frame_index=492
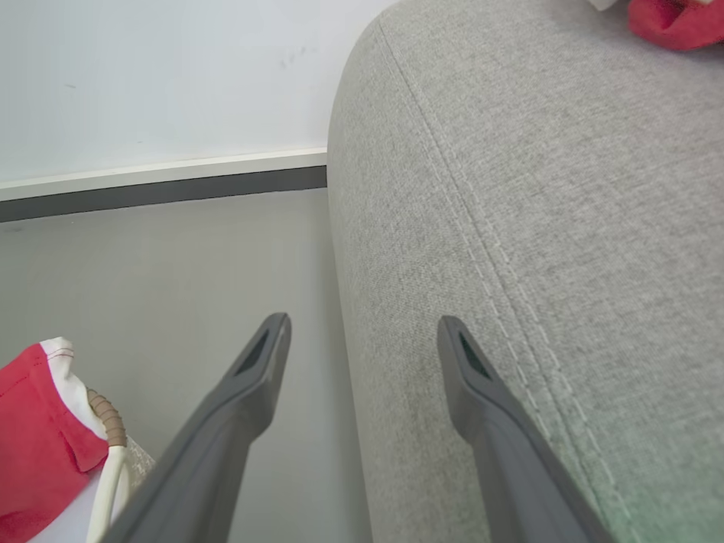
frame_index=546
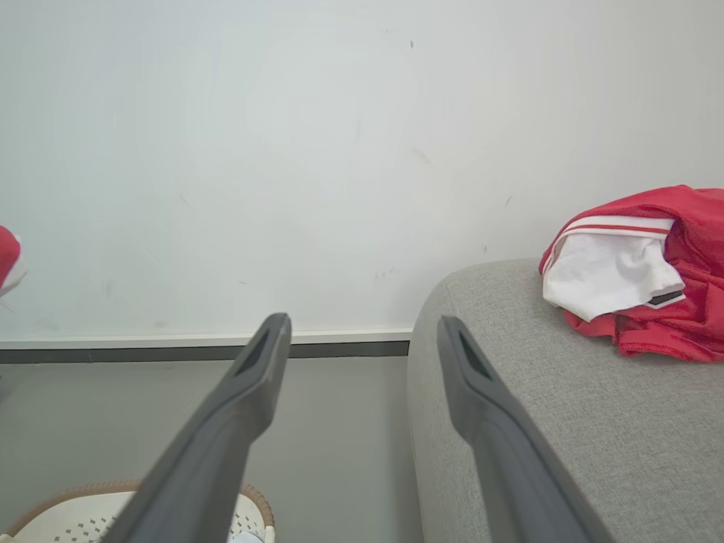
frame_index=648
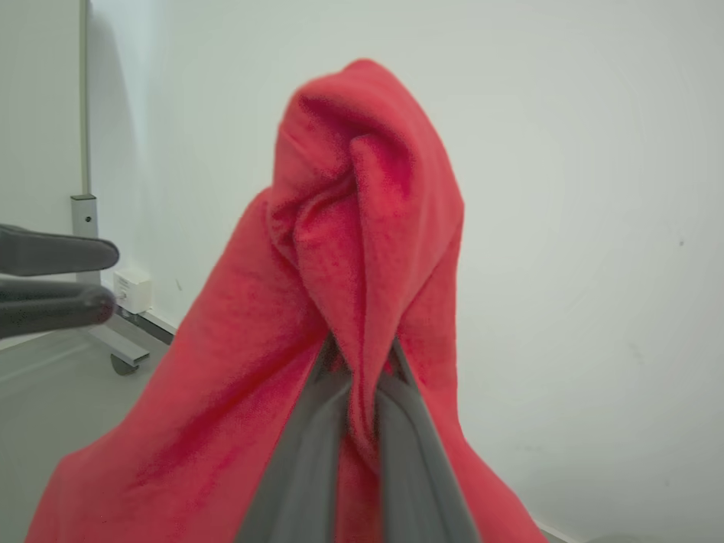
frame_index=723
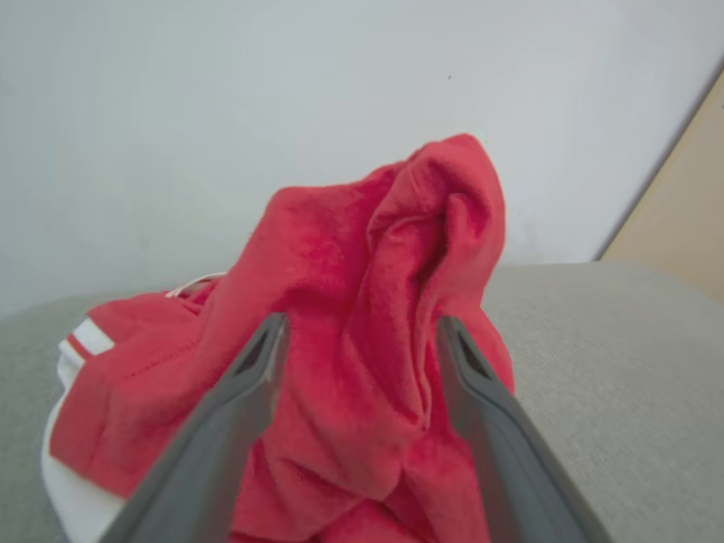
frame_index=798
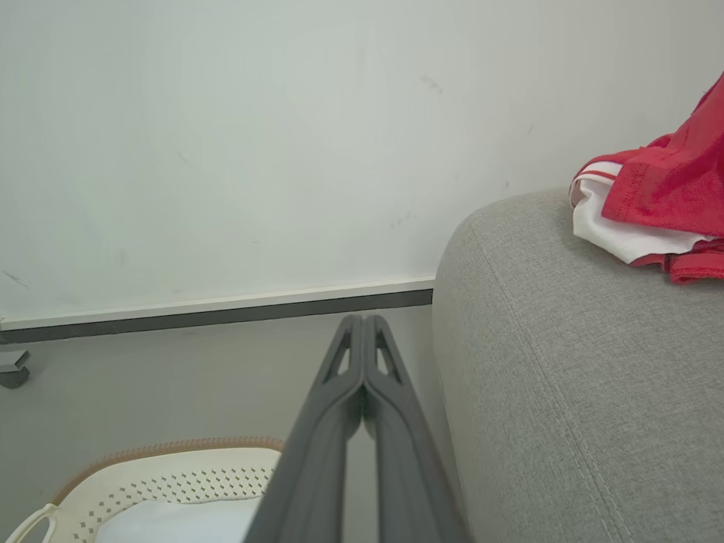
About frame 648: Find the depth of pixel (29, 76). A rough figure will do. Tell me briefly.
About 611 millimetres.
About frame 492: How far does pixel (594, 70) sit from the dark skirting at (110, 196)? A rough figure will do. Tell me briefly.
Approximately 673 millimetres.
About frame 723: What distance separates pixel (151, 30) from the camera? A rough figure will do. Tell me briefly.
About 375 millimetres from the camera.
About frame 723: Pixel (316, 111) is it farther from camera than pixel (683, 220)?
no
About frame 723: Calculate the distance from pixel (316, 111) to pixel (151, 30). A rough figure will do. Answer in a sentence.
I'd say 189 millimetres.
